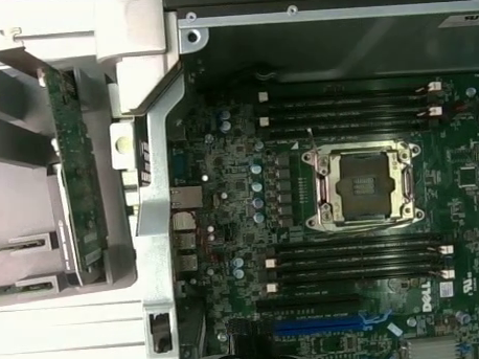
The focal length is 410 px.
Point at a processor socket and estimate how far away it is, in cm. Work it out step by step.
Position in the image: (364, 193)
Endpoints: (315, 189), (412, 183)
Apparent size = √((412 - 315)² + (189 - 183)²) = 97 px
Actual size ≈ 8.4 cm
Distance from the camera = focal length × actual size / apparent size = 410 × 8.4 / 97 = 35.5 cm
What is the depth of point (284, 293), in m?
0.354
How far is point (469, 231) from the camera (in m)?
0.354
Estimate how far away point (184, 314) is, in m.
0.305
